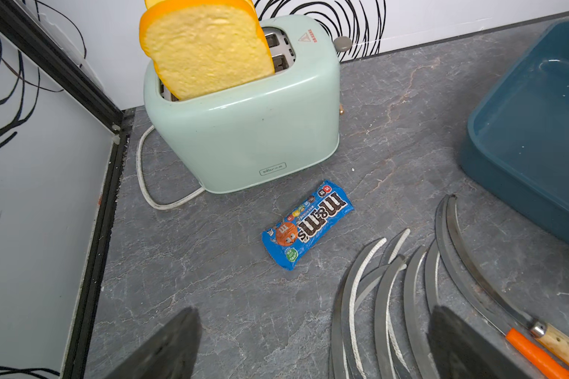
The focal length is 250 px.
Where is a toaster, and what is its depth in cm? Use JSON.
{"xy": [255, 131], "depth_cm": 28.7}
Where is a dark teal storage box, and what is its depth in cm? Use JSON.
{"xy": [566, 147], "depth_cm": 37.8}
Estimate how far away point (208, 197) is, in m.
0.39
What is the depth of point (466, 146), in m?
0.34
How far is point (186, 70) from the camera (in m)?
0.24
